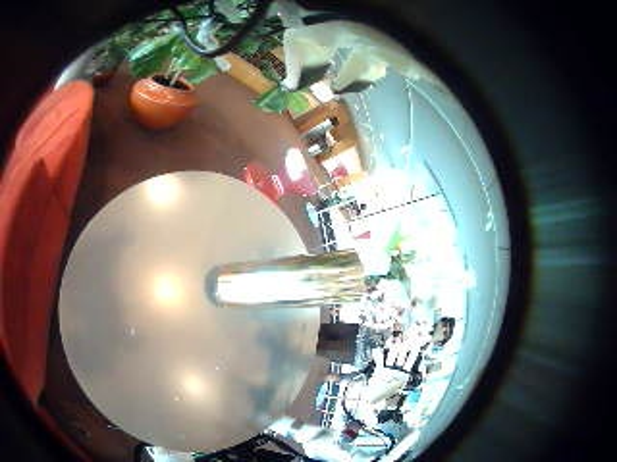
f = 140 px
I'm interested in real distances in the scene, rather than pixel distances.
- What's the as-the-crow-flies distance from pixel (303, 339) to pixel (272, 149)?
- I get 3.27 m.
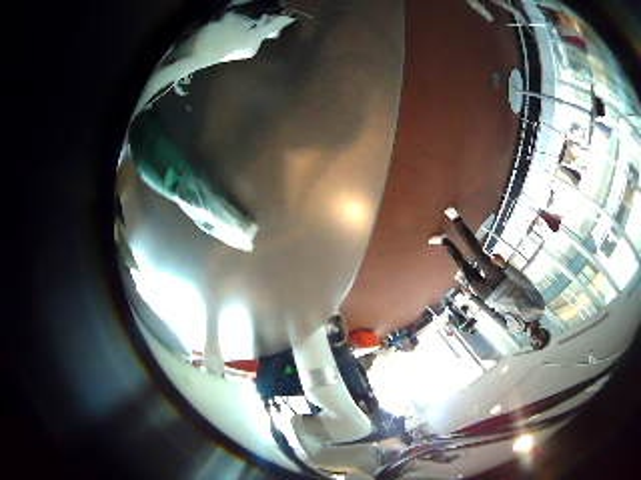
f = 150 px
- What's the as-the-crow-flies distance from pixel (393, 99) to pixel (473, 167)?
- I get 1.73 m.
